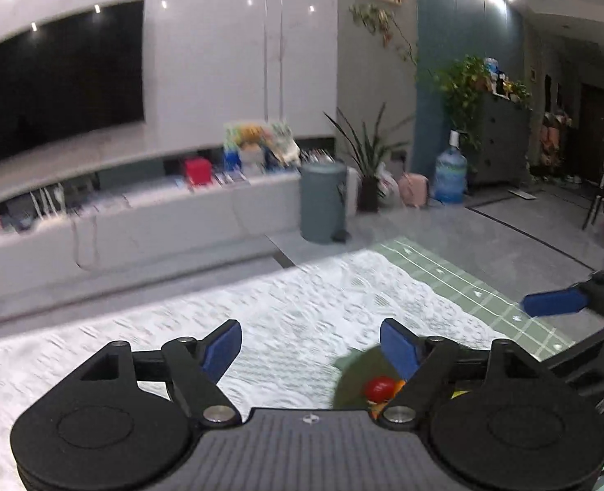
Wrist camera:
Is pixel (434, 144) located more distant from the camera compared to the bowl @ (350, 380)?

Yes

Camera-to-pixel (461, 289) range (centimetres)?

52.9 cm

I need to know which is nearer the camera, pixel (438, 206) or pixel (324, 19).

Pixel (324, 19)

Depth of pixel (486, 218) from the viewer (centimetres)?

195.6 cm

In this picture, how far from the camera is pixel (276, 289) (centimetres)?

54.2 cm

